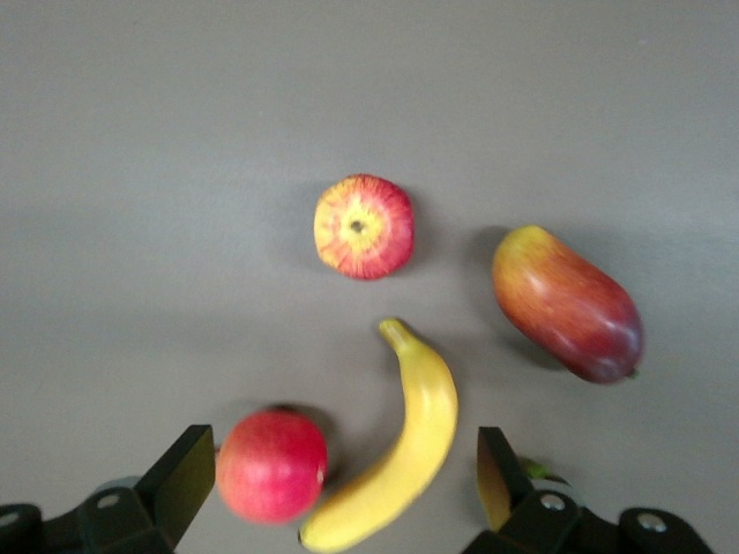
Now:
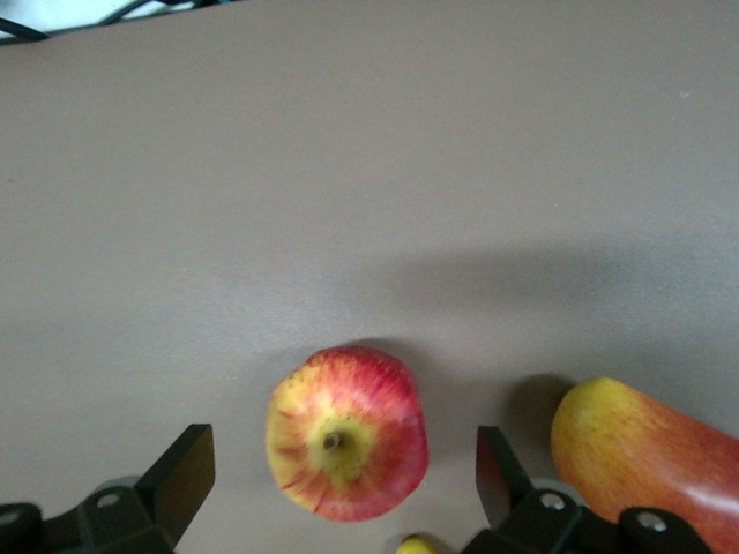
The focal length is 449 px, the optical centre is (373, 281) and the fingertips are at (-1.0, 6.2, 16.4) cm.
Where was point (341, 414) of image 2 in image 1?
[365, 209]
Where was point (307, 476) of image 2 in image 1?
[338, 243]
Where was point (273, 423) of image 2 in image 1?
[321, 208]
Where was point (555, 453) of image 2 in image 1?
[493, 267]
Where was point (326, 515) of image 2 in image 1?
[344, 270]
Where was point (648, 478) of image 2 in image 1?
[542, 279]
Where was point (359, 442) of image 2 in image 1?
[372, 228]
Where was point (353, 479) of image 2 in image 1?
[366, 250]
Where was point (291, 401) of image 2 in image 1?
[335, 196]
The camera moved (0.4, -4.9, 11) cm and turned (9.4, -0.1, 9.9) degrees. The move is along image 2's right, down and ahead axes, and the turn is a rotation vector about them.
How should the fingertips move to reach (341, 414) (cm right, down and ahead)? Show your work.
Match in image 1: (365, 209)
Lens distortion: small
With the camera's turn undone = (365, 209) rotated by (-9.4, 0.1, -9.9) degrees = (360, 285)
Disparity in y = 285 - 414 = -129 px
Pixels from centre = 285 - 281 = 4 px
Depth = (focal length * move down - pixels from centre * move ahead) / disparity = (449 * (-4.9) - 4 * 11) / (-129) = (-2200.1 - 44) / (-129) = -2244.1 / (-129) = 17.4 cm
Right of the camera = (x - centre x) * depth / focal length = (341 - 373) * 17.4 / 449 = -1.2 cm
Down from the camera = (y - centre y) * depth / focal length = (414 - 281) * 17.4 / 449 = 5.2 cm
Offset = (right, down, depth) - fingertips = (-1.2, 5.2, 17.4) - (-1.0, 6.2, 16.4) = (-0.2, -1.0, 1.0) cm
If I closed now, would that point be between the fingertips? maybe
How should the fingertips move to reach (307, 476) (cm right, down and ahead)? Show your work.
Match in image 1: (338, 243)
Lens distortion: small
With the camera's turn undone = (338, 243) rotated by (-9.4, 0.1, -9.9) degrees = (339, 323)
Disparity in y = 323 - 476 = -153 px
Pixels from centre = 323 - 281 = 42 px
Depth = (focal length * move down - pixels from centre * move ahead) / disparity = (449 * (-4.9) - 42 * 11) / (-153) = (-2200.1 - 462) / (-153) = -2662.1 / (-153) = 17.4 cm
Right of the camera = (x - centre x) * depth / focal length = (307 - 373) * 17.4 / 449 = -2.6 cm
Down from the camera = (y - centre y) * depth / focal length = (476 - 281) * 17.4 / 449 = 7.6 cm
Offset = (right, down, depth) - fingertips = (-2.6, 7.6, 17.4) - (-1.0, 6.2, 16.4) = (-1.6, 1.4, 1.0) cm
If I closed now, would that point be between the fingertips? maybe
